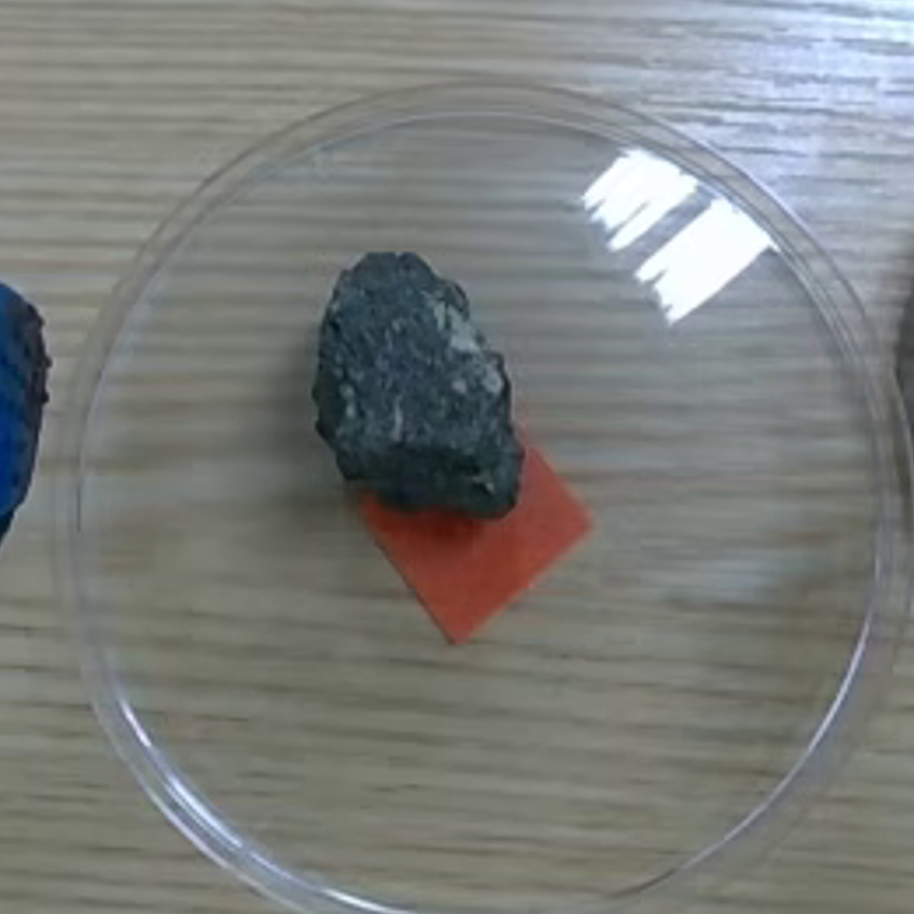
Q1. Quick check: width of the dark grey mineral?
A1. 1.9 cm

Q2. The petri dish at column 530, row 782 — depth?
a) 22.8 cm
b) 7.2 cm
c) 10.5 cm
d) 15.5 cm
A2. d) 15.5 cm

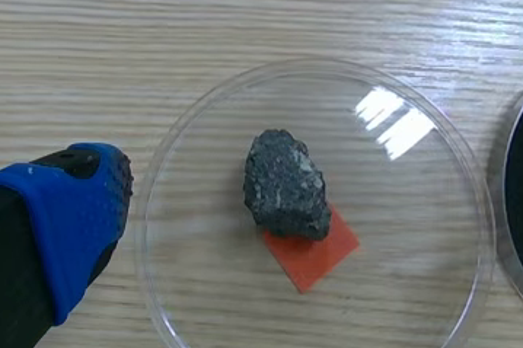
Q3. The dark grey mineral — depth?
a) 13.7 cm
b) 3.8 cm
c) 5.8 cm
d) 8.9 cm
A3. a) 13.7 cm

